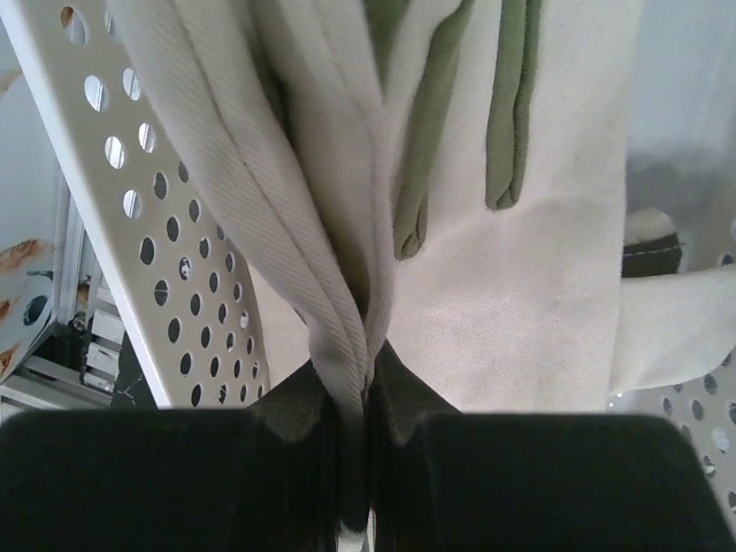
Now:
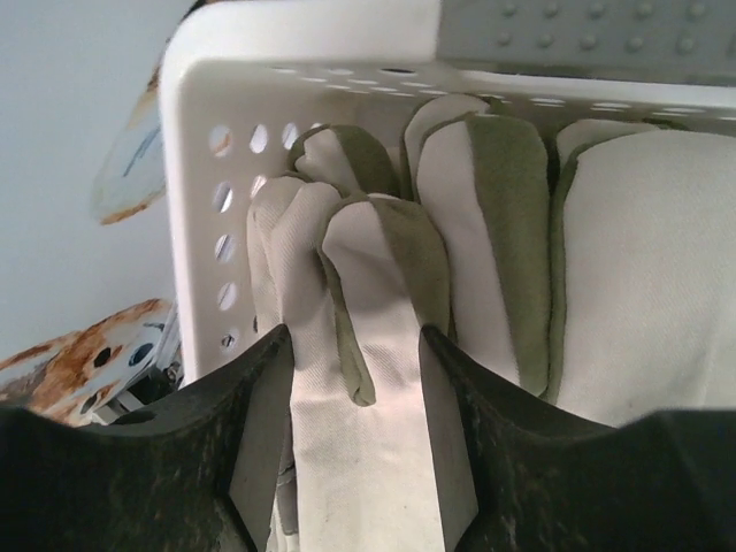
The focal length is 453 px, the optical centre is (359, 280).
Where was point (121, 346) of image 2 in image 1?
[8, 302]
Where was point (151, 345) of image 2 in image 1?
[44, 298]
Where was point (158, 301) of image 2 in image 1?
[36, 243]
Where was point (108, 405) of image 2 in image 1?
[16, 374]
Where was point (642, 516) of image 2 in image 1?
on the gripper
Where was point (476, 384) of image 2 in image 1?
on the gripper
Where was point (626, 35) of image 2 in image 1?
out of view
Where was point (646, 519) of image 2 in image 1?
on the gripper
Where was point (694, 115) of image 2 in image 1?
out of view
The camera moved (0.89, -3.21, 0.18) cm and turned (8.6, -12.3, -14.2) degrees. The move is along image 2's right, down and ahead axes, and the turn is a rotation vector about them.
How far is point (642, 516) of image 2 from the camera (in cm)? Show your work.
In image 1: it moves with the camera, so can't triangulate
Depth ≈ 3.5 cm
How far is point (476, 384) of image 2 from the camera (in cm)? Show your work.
In image 1: it moves with the camera, so can't triangulate
Depth ≈ 9.3 cm
